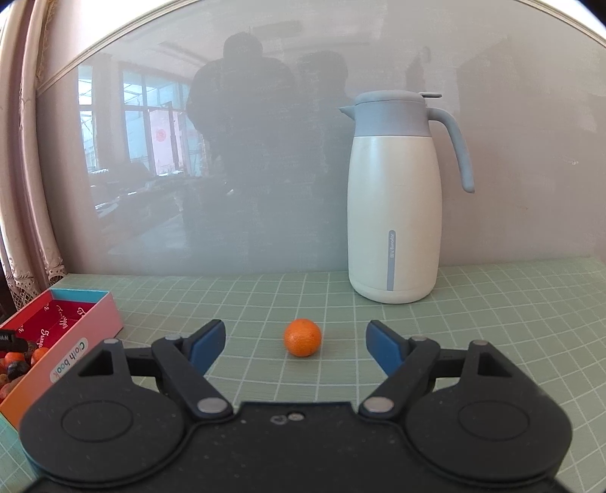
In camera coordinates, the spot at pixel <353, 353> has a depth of 28 cm.
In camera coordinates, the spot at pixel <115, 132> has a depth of 46 cm.
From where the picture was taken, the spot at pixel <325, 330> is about 32 cm away.
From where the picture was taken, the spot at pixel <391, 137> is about 29 cm away.
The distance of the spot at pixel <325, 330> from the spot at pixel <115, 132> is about 56 cm.
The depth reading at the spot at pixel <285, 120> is 41 cm.
